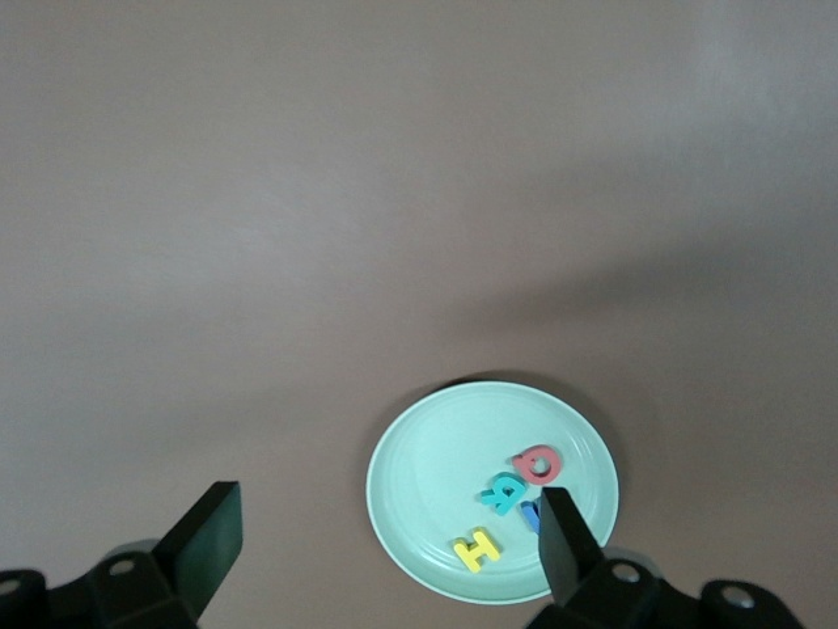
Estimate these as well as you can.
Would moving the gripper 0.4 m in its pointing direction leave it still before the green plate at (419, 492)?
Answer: no
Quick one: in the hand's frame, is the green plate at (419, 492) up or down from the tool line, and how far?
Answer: down: 0.108 m
